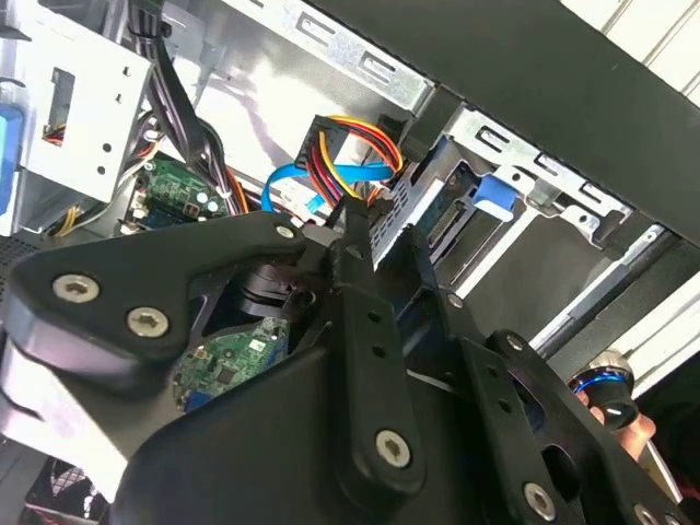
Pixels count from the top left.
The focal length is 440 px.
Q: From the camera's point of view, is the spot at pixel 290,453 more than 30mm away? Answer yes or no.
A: Yes.
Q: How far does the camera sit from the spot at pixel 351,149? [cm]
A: Approx. 30.9cm.
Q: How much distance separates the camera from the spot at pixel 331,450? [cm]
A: Approx. 6.5cm.
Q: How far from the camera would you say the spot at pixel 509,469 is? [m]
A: Approx. 0.068m.
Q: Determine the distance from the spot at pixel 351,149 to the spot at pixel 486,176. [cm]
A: Approx. 15.1cm.
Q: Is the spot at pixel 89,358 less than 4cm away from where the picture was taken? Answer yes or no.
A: No.
